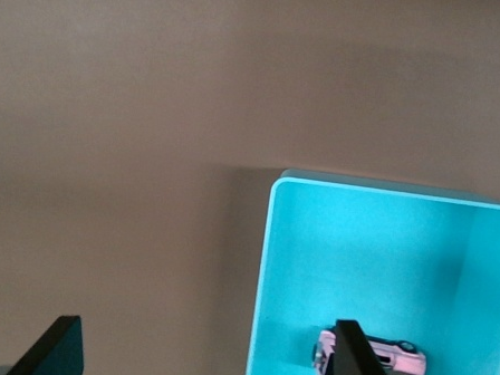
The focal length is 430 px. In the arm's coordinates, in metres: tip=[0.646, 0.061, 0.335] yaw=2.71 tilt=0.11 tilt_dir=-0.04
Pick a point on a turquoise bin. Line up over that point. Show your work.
Turquoise bin: at (282, 280)
Going straight down, the gripper lands at: (258, 177)
Gap right in the picture ~ 0.029 m
Gap up in the picture ~ -0.125 m
Picture right, in the arm's axes = (cos(yaw), sin(yaw)) = (cos(2.71), sin(2.71)) = (-0.908, 0.418)
Picture up, in the arm's axes = (-sin(yaw), cos(yaw)) = (-0.418, -0.908)
Move = gap right * picture right + gap up * picture up = 0.029 * (-0.908, 0.418) + (-0.125) * (-0.418, -0.908) = (0.026, 0.126) m
Goal = tip + move = (0.646, 0.061) + (0.026, 0.126) = (0.672, 0.187) m
Length of the move = sqrt(0.026**2 + 0.126**2) = 0.129 m
Lined up before the move (within 0.02 m)? 0.129 >= 0.02, so no
